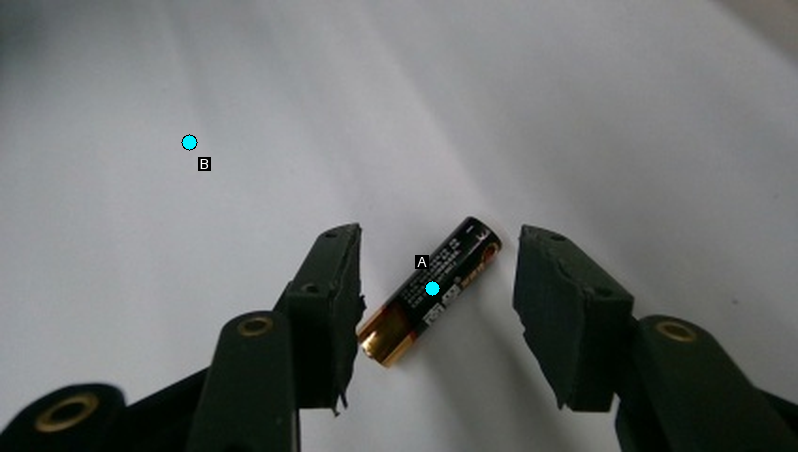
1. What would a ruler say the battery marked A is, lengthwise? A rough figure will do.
roughly 0.05 metres
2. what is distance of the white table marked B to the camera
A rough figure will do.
roughly 0.17 metres
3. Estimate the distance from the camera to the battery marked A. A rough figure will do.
roughly 0.11 metres
